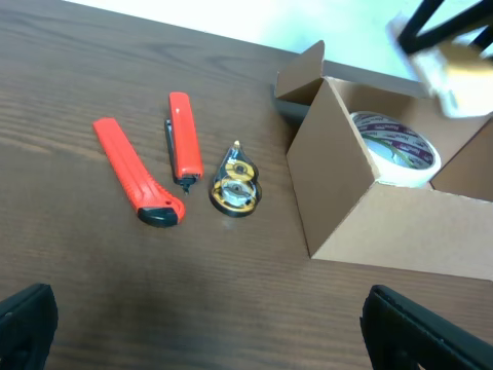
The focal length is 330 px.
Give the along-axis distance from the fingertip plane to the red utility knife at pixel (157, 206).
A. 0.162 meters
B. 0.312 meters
A
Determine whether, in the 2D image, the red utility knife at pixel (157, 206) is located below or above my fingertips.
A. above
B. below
A
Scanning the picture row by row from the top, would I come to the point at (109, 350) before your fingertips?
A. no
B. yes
A
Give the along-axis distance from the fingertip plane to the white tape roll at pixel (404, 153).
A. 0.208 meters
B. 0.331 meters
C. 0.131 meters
A
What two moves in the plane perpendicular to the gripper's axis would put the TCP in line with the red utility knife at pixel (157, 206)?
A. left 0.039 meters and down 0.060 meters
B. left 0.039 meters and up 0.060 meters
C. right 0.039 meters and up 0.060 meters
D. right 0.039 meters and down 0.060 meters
A
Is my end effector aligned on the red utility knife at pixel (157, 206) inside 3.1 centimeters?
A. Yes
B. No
B
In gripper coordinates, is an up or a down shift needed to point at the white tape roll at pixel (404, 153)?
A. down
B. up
A
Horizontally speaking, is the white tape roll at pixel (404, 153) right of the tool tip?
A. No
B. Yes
B
